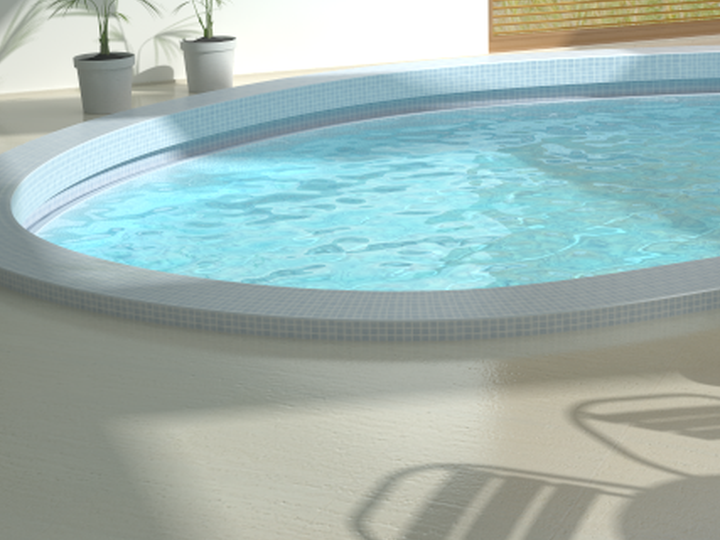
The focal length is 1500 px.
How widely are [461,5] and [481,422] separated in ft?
24.9

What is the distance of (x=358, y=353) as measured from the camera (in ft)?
17.3

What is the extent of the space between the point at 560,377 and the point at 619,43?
7.85 m

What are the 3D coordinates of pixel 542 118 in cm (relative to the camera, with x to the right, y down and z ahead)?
(131, -109, 1075)

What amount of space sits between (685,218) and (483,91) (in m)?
3.60

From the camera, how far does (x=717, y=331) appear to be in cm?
542

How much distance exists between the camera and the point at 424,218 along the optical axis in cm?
809

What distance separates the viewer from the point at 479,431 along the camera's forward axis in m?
4.59

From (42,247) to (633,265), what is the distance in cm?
276

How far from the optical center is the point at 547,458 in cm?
439

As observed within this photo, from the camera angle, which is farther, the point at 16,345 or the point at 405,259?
the point at 405,259

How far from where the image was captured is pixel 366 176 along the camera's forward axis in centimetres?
910

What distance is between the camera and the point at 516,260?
7.27 meters

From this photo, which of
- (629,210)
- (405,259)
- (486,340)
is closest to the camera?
(486,340)

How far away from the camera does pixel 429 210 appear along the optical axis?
27.1ft

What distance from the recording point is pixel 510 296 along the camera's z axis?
561 centimetres

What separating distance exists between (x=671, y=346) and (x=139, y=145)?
15.5 ft

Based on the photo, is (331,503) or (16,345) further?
(16,345)

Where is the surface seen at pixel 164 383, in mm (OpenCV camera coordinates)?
(-654, 377, 5034)

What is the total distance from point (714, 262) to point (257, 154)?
4408mm

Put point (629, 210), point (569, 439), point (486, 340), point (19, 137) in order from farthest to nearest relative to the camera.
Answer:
1. point (19, 137)
2. point (629, 210)
3. point (486, 340)
4. point (569, 439)

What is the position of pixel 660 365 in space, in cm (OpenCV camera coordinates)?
(101, 32, 510)
